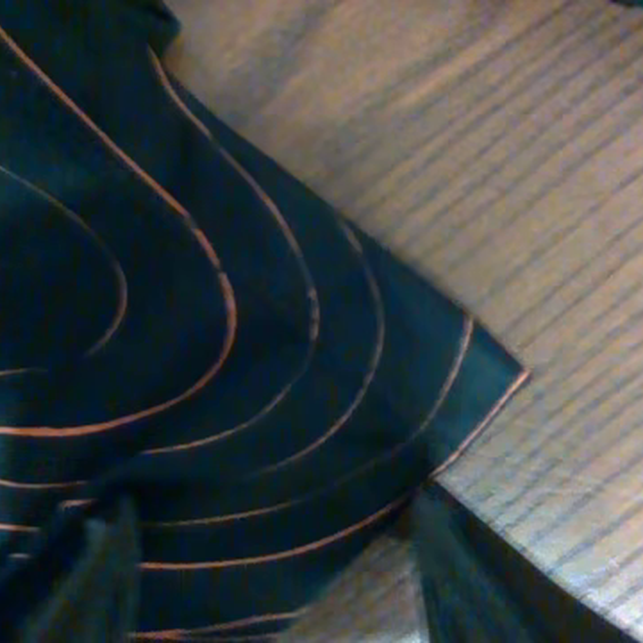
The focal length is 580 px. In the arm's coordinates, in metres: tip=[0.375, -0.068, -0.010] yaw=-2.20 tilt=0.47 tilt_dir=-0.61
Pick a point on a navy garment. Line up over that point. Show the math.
Navy garment: pixel (52, 315)
Going straight down, the gripper lands at: (270, 531)
Offset right in the image ~ -0.034 m
Offset up in the image ~ 0.035 m
Image right, in the arm's axes = (cos(yaw), sin(yaw)) = (cos(-2.20), sin(-2.20)) = (-0.589, -0.808)
Image up, in the arm's axes = (-sin(yaw), cos(yaw)) = (0.808, -0.589)
Move = offset right * image right + offset up * image up = -0.034 * (-0.589, -0.808) + 0.035 * (0.808, -0.589) = (0.048, 0.007) m
Goal = tip + move = (0.375, -0.068) + (0.048, 0.007) = (0.423, -0.061) m
Distance to move = sqrt(0.048**2 + 0.007**2) = 0.049 m
Lined up to begin with (within 0.02 m)? 0.049 >= 0.02, so no
